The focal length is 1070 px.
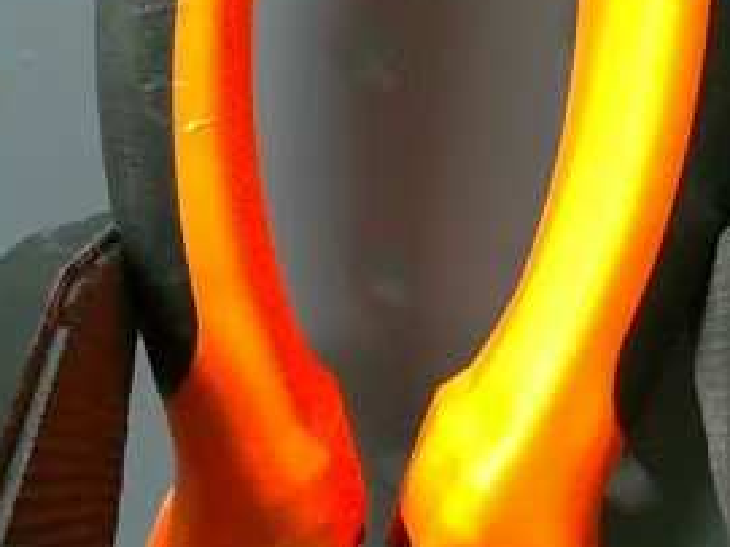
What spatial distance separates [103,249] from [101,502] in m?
0.019

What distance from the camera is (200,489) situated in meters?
0.090

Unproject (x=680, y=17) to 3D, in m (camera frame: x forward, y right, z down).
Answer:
(0.076, 0.022, -0.018)

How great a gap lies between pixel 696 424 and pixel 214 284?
0.180 ft

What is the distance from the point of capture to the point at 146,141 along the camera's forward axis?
8.0cm

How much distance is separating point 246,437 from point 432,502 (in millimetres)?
16

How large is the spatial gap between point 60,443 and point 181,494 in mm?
22

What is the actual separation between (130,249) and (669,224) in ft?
0.136

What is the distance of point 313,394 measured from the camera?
0.090 metres

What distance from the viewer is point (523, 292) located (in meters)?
0.087

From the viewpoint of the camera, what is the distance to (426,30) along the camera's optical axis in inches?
4.19

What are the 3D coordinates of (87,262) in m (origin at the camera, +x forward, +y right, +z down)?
(0.080, -0.021, -0.001)

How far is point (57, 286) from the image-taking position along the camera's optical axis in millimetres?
77

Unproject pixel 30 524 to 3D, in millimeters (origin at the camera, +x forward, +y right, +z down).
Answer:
(66, -21, 15)

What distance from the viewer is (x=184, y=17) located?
0.253ft

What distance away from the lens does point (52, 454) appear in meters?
0.070

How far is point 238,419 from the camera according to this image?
0.087m
